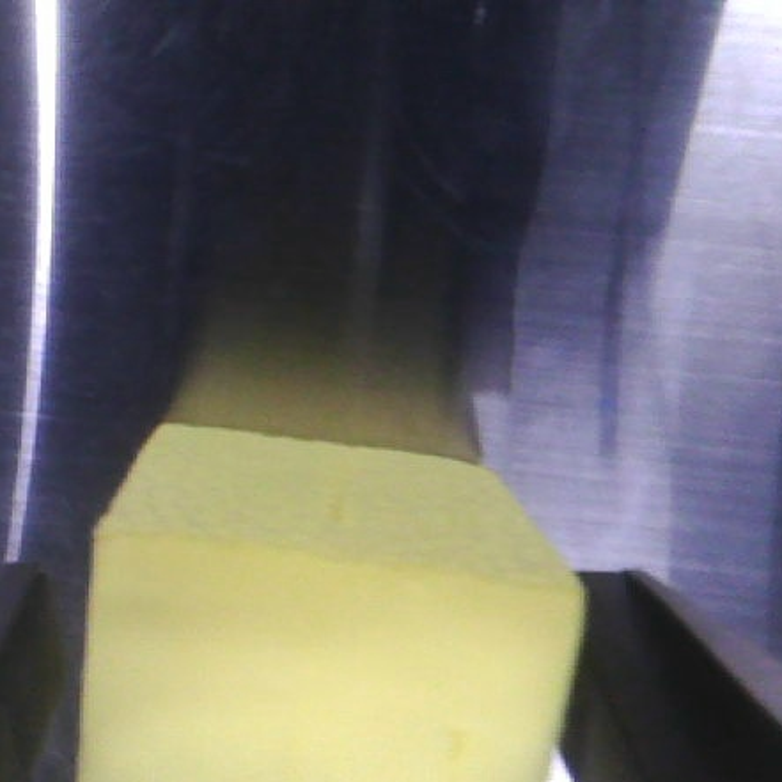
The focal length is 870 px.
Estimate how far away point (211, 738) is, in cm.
9.7
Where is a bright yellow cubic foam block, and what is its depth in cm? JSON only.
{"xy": [336, 628], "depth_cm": 9.9}
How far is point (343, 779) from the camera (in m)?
0.10
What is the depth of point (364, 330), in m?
0.15
